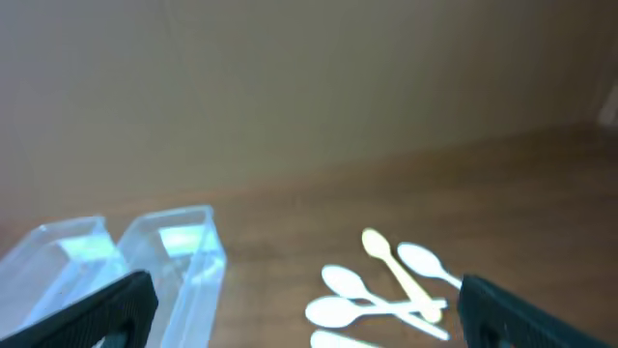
Operator: Would you need to slide right to line up with the white spoon @ (419, 259)?
Robot: Yep.
Operator: Where is the yellow spoon @ (377, 245) left-right relative to the gripper fingers, and how far?
Robot: Right 0.106 m.
Operator: find the forward offset of the yellow spoon @ (377, 245) from the fingertips along the tool axis
Robot: 0.317 m.
